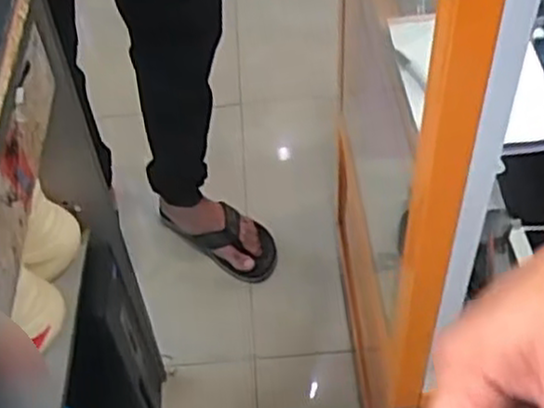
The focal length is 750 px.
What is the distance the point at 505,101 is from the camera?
0.470 m

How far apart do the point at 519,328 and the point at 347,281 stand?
0.967 meters

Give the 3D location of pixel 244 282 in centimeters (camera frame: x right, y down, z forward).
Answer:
(-4.6, 13.0, 120.9)

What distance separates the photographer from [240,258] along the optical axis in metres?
1.230

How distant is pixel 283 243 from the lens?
125.8 cm

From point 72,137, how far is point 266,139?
0.694 meters

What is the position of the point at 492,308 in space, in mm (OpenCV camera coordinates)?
(77, 37, 262)

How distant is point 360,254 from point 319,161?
348mm

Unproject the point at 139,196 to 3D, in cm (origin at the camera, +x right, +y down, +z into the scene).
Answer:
(-22.6, -1.1, 126.7)

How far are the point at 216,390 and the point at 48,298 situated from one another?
46.0cm

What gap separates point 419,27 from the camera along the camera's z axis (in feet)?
2.107

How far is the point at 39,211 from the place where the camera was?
737 millimetres

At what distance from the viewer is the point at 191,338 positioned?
3.729 ft

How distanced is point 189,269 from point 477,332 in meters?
0.968

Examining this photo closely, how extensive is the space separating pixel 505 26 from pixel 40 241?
498mm

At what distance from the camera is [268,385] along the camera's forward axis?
111.1cm

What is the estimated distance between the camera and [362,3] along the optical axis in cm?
114.1

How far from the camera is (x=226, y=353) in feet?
3.717
